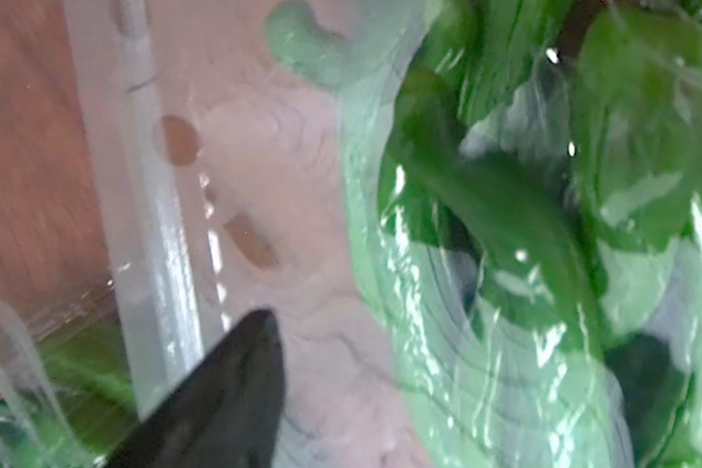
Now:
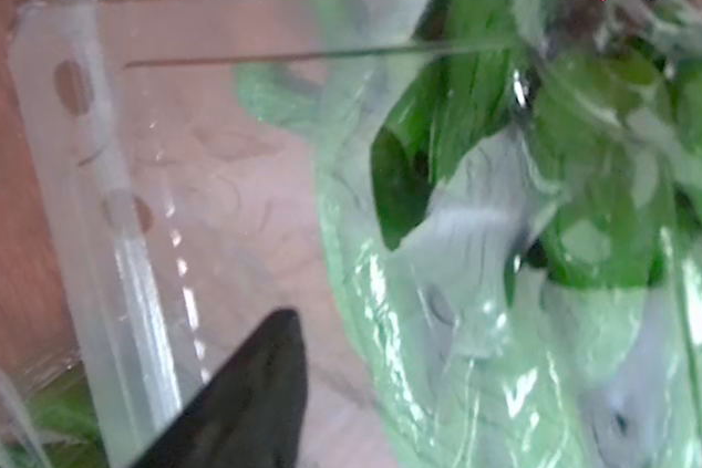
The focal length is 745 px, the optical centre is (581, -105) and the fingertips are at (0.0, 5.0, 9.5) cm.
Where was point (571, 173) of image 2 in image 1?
[614, 126]
